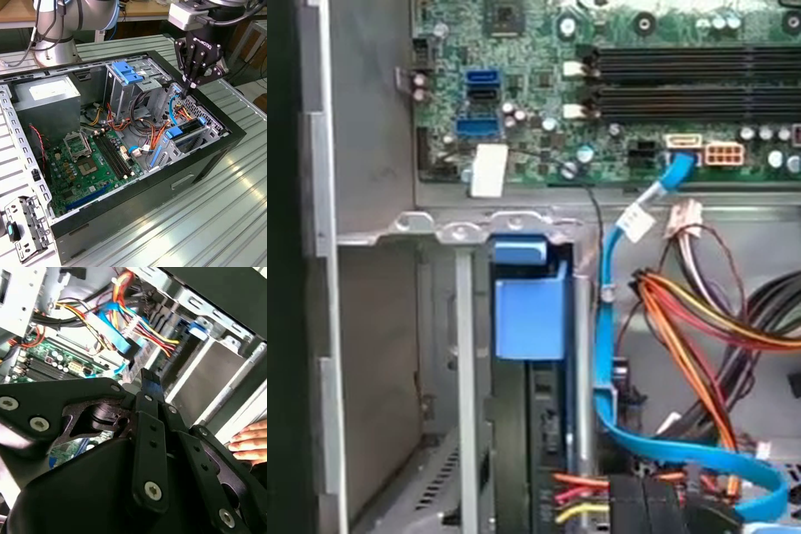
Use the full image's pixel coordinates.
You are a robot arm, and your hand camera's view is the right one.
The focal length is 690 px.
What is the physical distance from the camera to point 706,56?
0.332m

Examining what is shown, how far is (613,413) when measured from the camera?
11.38 inches

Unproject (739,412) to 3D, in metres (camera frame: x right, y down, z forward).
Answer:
(0.113, 0.080, 0.371)

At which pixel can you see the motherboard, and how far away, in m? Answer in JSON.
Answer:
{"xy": [666, 9], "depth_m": 0.337}

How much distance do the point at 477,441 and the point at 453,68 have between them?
0.203 meters

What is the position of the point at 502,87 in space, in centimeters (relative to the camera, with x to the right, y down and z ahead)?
(-1.6, -9.2, 35.2)

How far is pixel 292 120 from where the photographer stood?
8.25 inches

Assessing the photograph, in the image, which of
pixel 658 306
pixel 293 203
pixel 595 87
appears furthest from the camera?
pixel 595 87

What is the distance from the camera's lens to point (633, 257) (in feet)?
1.188

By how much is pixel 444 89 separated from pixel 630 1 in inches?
4.14

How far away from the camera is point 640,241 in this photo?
36.1 centimetres

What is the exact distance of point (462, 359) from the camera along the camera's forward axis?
22.8 centimetres

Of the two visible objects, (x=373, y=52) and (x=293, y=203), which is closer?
(x=293, y=203)

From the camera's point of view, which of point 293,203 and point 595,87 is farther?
point 595,87

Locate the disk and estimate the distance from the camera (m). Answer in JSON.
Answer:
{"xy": [535, 415], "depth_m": 0.230}

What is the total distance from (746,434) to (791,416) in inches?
1.04

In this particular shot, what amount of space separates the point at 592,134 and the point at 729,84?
0.074 metres

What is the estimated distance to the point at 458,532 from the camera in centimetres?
26.5

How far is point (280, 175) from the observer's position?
21.2 cm
